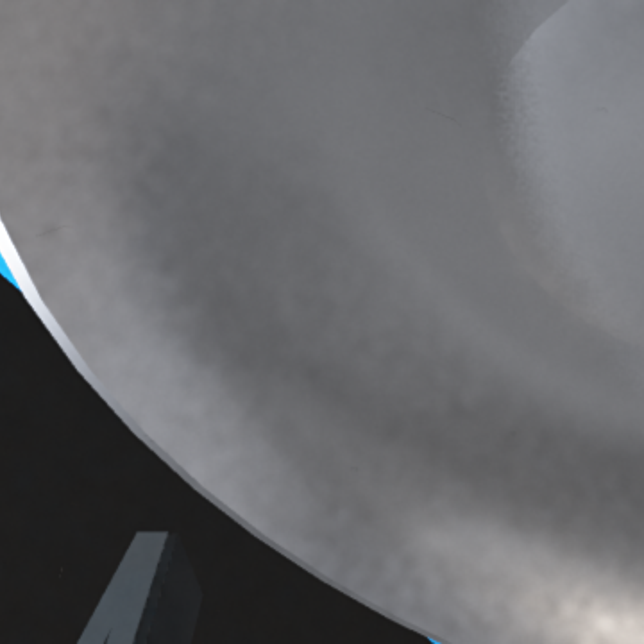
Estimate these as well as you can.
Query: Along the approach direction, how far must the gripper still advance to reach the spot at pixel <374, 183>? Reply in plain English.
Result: The spot at pixel <374, 183>: 0.058 metres.
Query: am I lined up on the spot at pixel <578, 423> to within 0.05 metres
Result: Yes.
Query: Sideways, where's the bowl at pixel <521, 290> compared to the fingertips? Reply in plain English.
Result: Should be 0.010 metres to the right.
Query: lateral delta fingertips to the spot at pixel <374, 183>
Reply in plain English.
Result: 0.016 metres to the left, roughly.
